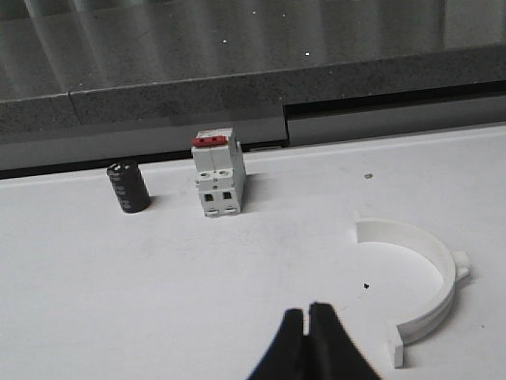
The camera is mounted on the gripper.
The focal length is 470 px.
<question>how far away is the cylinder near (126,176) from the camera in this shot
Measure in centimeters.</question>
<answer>46.4 centimeters</answer>
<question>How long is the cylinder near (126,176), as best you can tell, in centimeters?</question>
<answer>5.3 centimeters</answer>
